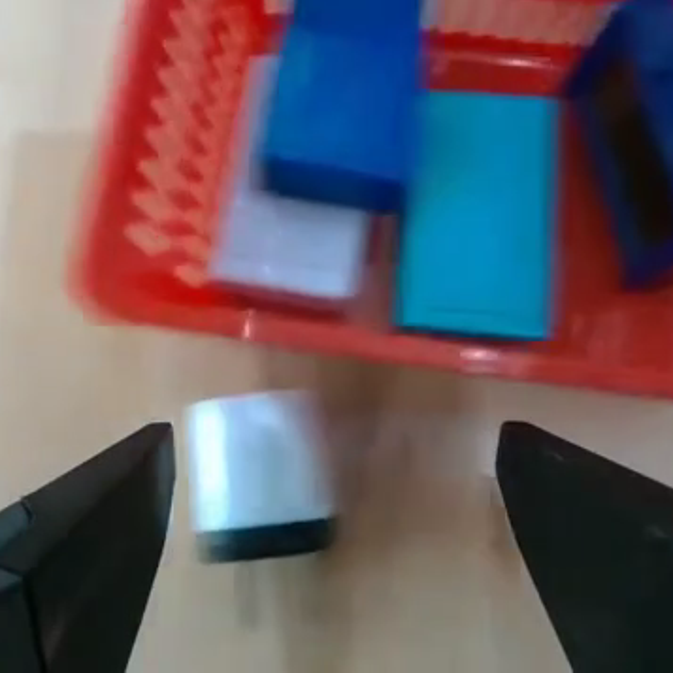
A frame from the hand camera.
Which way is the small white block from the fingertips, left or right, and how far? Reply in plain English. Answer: 1.6 centimeters to the left, more or less.
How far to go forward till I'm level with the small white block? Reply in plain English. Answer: The small white block: 0.9 centimeters.
